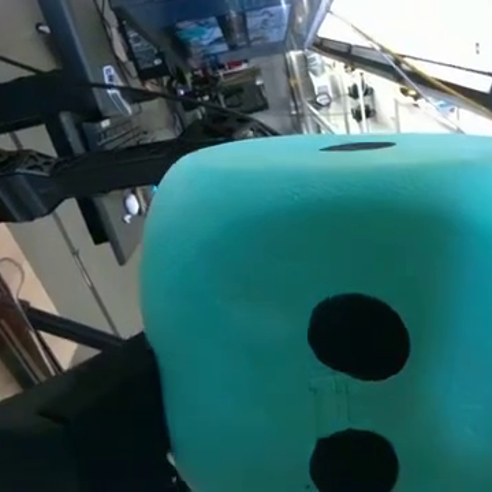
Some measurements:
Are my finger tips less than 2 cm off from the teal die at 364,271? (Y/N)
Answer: N.
